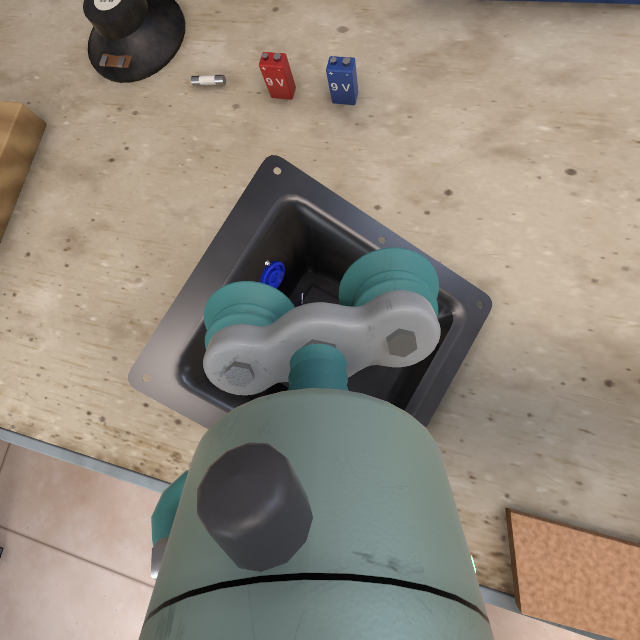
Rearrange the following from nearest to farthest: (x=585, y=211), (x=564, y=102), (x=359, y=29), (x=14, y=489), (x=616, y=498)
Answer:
(x=616, y=498), (x=585, y=211), (x=564, y=102), (x=359, y=29), (x=14, y=489)

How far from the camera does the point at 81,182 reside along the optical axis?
1.496ft

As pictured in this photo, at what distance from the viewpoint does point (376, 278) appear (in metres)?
0.118

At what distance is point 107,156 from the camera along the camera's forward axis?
45.7cm

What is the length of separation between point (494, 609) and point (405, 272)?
3.654 feet

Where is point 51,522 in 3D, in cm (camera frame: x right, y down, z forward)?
(-77.5, 58.4, 113.4)

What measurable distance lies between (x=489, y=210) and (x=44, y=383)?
47.9cm

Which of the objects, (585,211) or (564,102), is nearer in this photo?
(585,211)

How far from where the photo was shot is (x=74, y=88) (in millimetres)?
487

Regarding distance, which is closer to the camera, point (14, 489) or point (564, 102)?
point (564, 102)

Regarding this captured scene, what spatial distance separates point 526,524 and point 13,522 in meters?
1.429

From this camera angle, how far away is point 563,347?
0.333 meters

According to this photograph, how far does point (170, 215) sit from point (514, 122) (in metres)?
0.362

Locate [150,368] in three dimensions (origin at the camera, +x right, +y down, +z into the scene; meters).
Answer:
(-0.126, 0.036, 0.292)

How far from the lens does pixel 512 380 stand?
0.335 meters

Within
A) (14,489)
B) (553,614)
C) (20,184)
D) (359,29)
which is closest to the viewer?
(553,614)

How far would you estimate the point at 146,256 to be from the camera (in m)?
0.421

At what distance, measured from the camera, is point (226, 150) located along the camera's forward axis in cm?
43.1

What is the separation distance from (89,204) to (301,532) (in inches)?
19.81

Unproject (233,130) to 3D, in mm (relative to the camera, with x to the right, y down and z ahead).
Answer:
(-96, -210, 435)

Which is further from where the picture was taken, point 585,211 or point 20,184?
point 20,184

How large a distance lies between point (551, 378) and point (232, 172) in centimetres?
36.8

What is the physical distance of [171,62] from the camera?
0.469 meters
